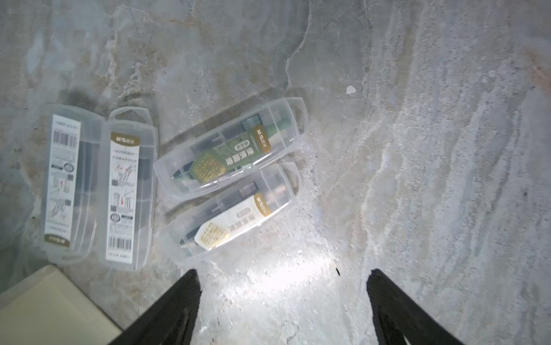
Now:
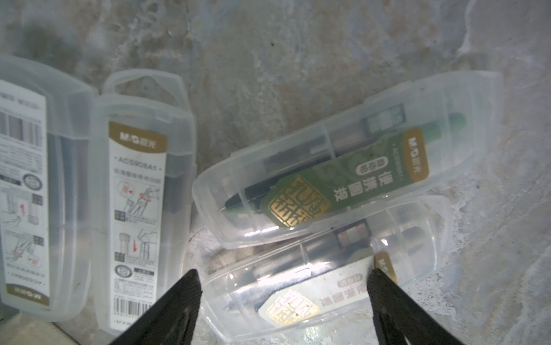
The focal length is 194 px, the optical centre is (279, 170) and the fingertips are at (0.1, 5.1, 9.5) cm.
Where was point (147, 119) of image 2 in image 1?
[130, 129]
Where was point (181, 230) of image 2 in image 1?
[149, 191]
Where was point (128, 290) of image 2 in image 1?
[117, 230]
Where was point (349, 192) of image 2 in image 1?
[233, 159]
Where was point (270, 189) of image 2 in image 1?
[194, 162]
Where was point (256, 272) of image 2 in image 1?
[192, 215]
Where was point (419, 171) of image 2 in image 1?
[266, 146]
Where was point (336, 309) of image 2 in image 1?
[238, 232]
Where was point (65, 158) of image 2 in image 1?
[87, 154]
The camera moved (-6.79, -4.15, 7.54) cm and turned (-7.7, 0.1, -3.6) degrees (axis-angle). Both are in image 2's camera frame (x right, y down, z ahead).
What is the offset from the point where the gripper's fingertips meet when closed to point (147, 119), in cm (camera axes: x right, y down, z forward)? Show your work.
In image 1: (130, 129)
Lens distortion: small
Without the rotation = (130, 129) rotated by (7.7, -0.1, 3.6) degrees = (127, 91)
Parallax in y = 91 − 119 = -28 px
Pixels from centre = 91 − 170 = -79 px
Depth = (focal length × move down − pixels from centre × move ahead) ÷ parallax = (194 × (-4.15) − (-79) × 7.54) ÷ (-28) = (-805.1 − (-595.66)) ÷ (-28) = -209.44 ÷ (-28) = 7.5 cm
Right of the camera = (x − centre x) × depth ÷ focal length = (147 − 279) × 7.5 ÷ 194 = -5.1 cm
Down from the camera = (y − centre y) × depth ÷ focal length = (119 − 170) × 7.5 ÷ 194 = -2.0 cm
From the fingertips = (right, down, depth) − fingertips = (-5.1, -2.0, 7.5) − (0.1, 5.1, 9.5) = (-5.2, -7.1, -2.0) cm
Between the fingers? no
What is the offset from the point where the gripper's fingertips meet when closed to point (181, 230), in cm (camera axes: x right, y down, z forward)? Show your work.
In image 1: (149, 191)
Lens distortion: small
Without the rotation = (149, 191) rotated by (7.7, -0.1, 3.6) degrees = (149, 157)
Parallax in y = 157 − 230 = -73 px
Pixels from centre = 157 − 170 = -13 px
Depth = (focal length × move down − pixels from centre × move ahead) ÷ parallax = (194 × (-4.15) − (-13) × 7.54) ÷ (-73) = (-805.1 − (-98.02)) ÷ (-73) = -707.08 ÷ (-73) = 9.7 cm
Right of the camera ≈ -4.9 cm
Down from the camera ≈ 2.8 cm
From the fingertips = (right, down, depth) − fingertips = (-4.9, 2.8, 9.7) − (0.1, 5.1, 9.5) = (-5.0, -2.3, 0.2) cm
Between the fingers? no
